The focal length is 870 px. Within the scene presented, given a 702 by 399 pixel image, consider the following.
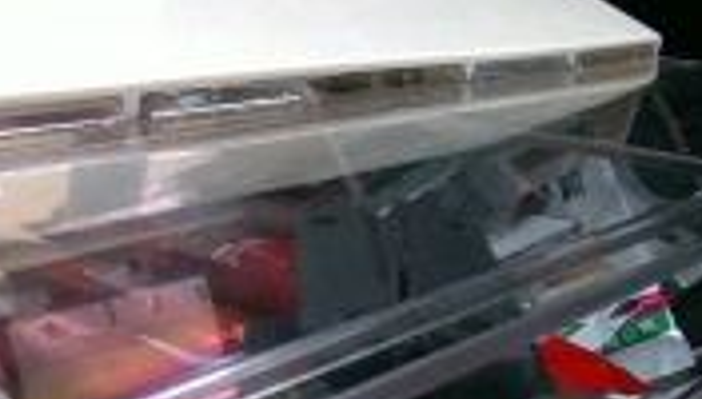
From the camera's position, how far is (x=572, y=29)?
24.4 centimetres

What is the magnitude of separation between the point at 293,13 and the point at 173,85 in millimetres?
47

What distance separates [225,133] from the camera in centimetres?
16.4

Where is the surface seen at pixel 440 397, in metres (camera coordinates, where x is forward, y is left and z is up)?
(0.078, -0.008, -0.018)

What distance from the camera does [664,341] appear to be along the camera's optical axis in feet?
0.765

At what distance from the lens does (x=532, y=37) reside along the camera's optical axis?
0.745 feet

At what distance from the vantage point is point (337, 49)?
0.592 feet

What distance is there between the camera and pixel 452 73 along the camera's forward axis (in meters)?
0.205

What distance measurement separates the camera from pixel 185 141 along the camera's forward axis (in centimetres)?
15.8

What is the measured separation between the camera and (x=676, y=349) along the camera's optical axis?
23.3 centimetres

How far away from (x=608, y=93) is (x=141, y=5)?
14.1 cm

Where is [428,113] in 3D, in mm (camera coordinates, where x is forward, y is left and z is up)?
(202, -18, 19)

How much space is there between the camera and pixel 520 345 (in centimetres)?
8.3

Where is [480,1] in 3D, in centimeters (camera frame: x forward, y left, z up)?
(23.5, -3.4, 5.1)
